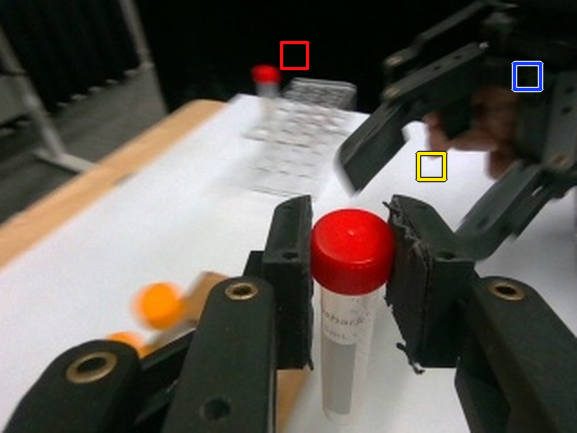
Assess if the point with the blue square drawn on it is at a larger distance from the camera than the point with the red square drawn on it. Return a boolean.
False
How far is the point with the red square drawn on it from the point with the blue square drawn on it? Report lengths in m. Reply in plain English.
Just about 1.027 m.
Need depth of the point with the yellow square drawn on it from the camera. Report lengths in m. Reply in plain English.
About 0.467 m from the camera.
